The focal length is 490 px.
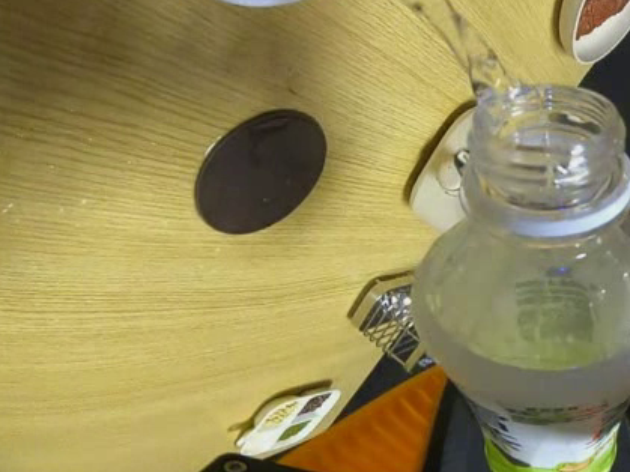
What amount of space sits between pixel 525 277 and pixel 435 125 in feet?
1.035

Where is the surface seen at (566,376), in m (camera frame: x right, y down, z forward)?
(0.044, 0.033, 0.083)

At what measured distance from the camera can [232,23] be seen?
19.7cm

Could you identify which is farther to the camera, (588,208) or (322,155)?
(322,155)

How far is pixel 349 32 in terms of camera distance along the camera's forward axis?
24.2 centimetres

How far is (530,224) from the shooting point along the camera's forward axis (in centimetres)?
7.5

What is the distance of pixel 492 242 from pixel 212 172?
0.653ft

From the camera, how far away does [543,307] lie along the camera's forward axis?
0.273 feet

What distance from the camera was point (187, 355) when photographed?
0.380 meters

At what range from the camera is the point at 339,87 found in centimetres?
27.2

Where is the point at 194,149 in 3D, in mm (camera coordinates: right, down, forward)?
(-63, -45, 242)

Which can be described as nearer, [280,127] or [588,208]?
[588,208]

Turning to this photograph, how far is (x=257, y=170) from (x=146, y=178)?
7.1 cm

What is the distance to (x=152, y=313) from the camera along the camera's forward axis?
1.045 feet

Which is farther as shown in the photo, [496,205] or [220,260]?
[220,260]

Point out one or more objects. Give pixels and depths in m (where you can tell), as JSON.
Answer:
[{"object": "worktop", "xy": [27, 199]}, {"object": "tilted bottle", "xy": [548, 296], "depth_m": 0.083}, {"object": "dark coaster", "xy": [260, 169], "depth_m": 0.284}]

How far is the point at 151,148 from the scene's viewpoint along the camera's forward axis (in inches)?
8.85

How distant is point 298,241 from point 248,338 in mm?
121
